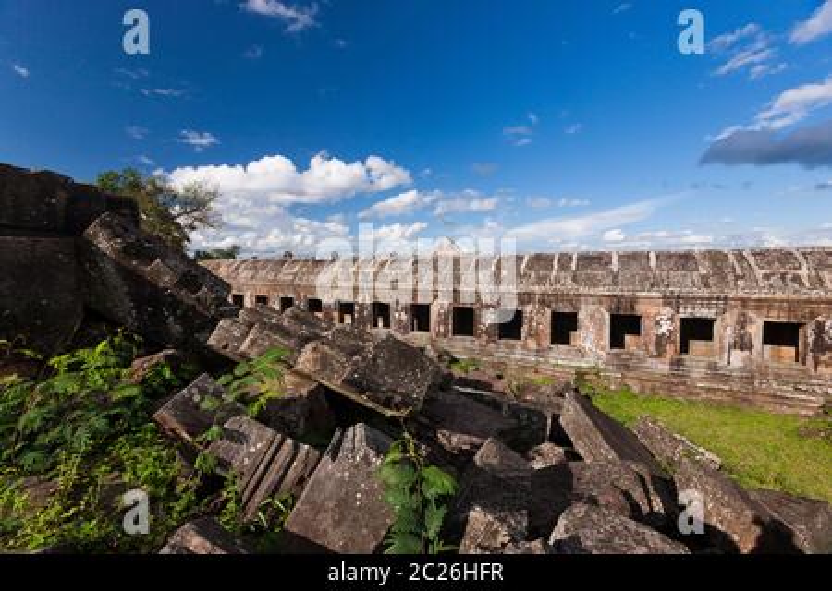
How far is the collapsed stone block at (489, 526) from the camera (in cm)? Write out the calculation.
Edges: (463, 530), (527, 530)
Actual size ≈ 37.6 cm
Apparent size = 527 - 463 = 64 px
Focal length ≈ 420 px
Distance from the camera = focal length · actual size / apparent size = 420 · 37.6 / 64 = 246.8 cm
